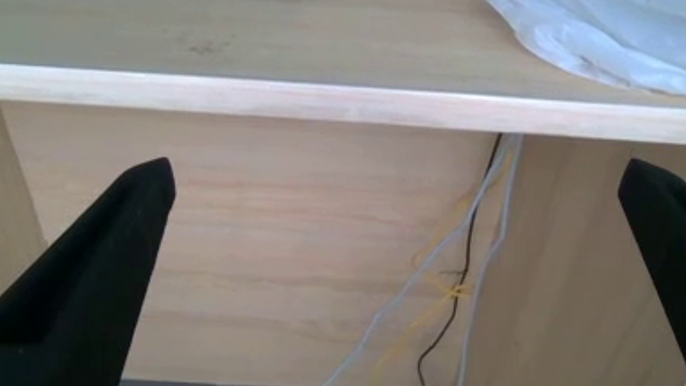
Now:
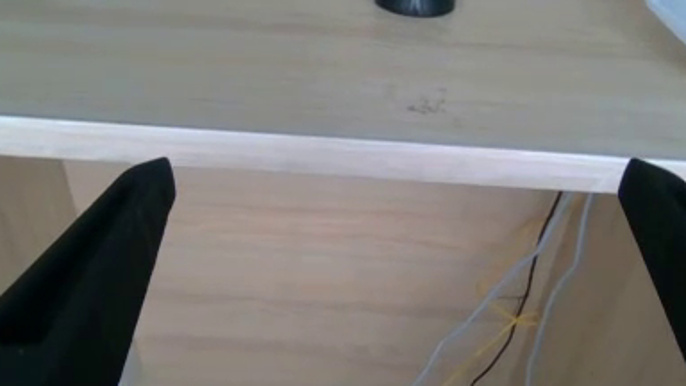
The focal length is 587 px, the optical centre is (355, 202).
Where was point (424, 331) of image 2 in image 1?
[369, 305]
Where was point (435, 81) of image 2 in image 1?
[231, 27]
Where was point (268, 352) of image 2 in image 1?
[220, 325]
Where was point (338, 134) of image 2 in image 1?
[104, 66]
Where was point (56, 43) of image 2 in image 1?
out of view
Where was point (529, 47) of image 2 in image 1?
[347, 2]
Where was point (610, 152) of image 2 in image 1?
[350, 82]
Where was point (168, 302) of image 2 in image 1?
hidden
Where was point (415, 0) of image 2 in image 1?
out of view
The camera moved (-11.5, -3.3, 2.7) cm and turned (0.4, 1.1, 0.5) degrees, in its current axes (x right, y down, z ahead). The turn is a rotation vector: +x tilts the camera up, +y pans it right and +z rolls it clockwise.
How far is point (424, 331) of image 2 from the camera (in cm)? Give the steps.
Match in image 1: (369, 305)
Lens distortion: small
With the camera's turn undone = (369, 305) rotated by (-0.4, -1.1, -0.5) degrees = (359, 309)
Disparity in x = 359 - 424 = -65 px
Pixels from centre = 359 - 355 = 4 px
Depth = (focal length * move right - pixels from centre * move ahead) / disparity = (587 * (-11.5) - 4 * 2.7) / (-65) = (-6750.5 - 10.8) / (-65) = -6761.3 / (-65) = 104.0 cm
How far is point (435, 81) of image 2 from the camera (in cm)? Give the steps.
Match in image 1: (231, 27)
Lens distortion: small
With the camera's turn undone = (231, 27) rotated by (-0.4, -1.1, -0.5) degrees = (218, 32)
Disparity in x = 218 - 435 = -217 px
Pixels from centre = 218 - 355 = -137 px
Depth = (focal length * move right - pixels from centre * move ahead) / disparity = (587 * (-11.5) - (-137) * 2.7) / (-217) = (-6750.5 - (-369.9)) / (-217) = -6380.6 / (-217) = 29.4 cm
